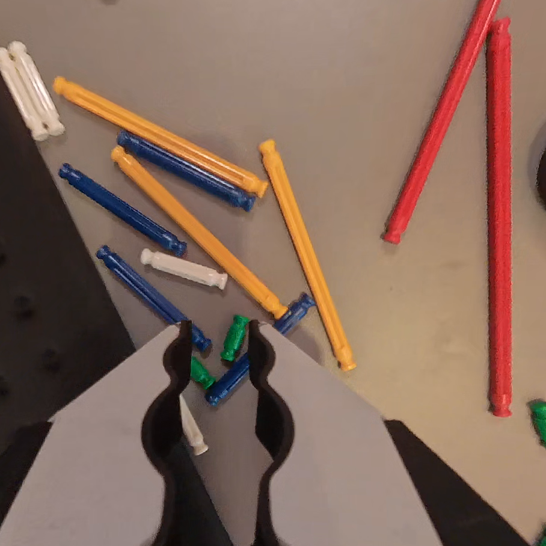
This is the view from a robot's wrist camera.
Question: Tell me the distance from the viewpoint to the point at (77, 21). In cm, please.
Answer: Maybe 19.3cm.

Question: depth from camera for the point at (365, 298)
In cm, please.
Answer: 18.5cm.

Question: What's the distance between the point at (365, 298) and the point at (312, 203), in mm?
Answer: Roughly 40mm in a straight line.

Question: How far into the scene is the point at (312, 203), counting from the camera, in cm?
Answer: The depth is 18.7cm.

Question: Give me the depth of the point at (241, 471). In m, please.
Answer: It's roughly 0.182m from the lens.

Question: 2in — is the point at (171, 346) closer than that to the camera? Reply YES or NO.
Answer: NO

